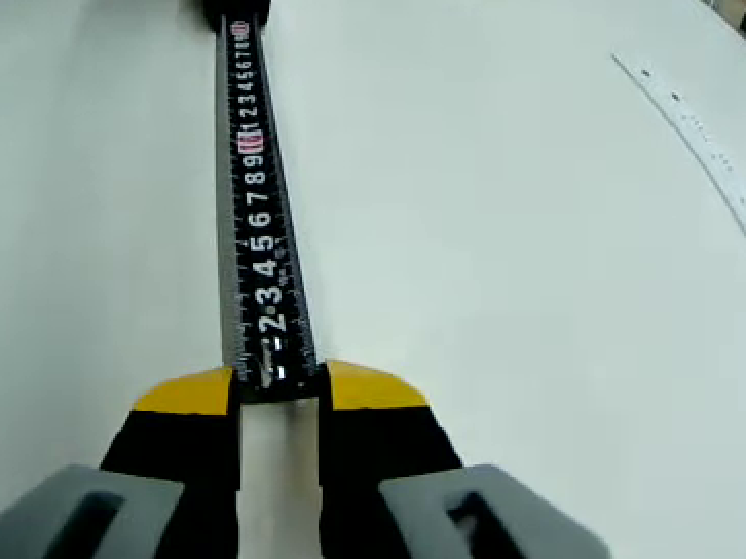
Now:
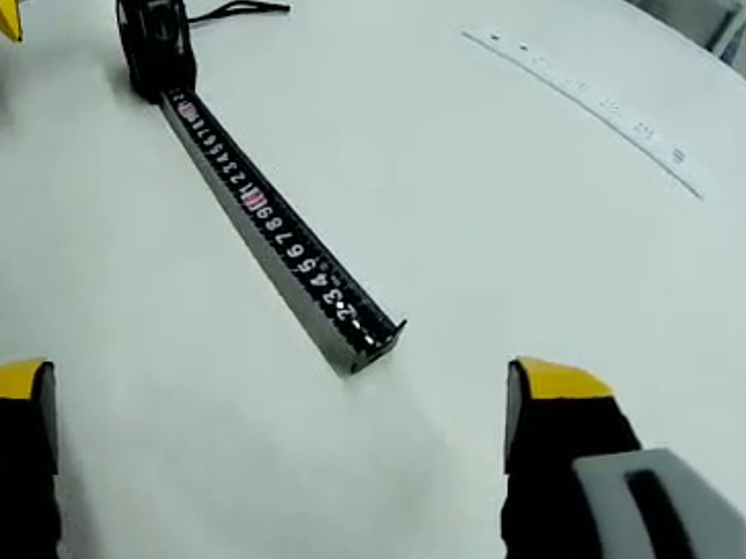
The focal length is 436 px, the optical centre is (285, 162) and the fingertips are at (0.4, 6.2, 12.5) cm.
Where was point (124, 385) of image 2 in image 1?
[29, 319]
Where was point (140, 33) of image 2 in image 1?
out of view
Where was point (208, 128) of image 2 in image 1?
[250, 52]
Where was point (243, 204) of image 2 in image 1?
[235, 142]
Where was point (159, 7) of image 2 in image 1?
out of view
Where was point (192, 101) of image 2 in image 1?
[249, 24]
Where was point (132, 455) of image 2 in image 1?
out of view
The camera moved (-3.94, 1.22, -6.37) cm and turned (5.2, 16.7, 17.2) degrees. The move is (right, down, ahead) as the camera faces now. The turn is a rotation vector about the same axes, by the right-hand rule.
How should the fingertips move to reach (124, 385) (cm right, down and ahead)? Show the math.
Same point in image 1: (29, 319)
Lens distortion: too large to triangulate
Depth ≈ 15.6 cm
Right of the camera ≈ -6.7 cm
Down from the camera ≈ 9.3 cm
Offset = (right, down, depth) - fingertips = (-6.7, 9.3, 15.6) - (0.4, 6.2, 12.5) = (-7.1, 3.1, 3.1) cm
Would closing now pinch that exact spot? no
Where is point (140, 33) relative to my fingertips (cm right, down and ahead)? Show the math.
Same point in image 1: out of view, so can't triangulate
Depth ≈ 28.4 cm
Right of the camera ≈ -10.1 cm
Down from the camera ≈ -9.0 cm
Offset = (right, down, depth) - fingertips = (-10.1, -9.0, 28.4) - (0.4, 6.2, 12.5) = (-10.5, -15.2, 15.9) cm
Would closing now pinch that exact spot? no
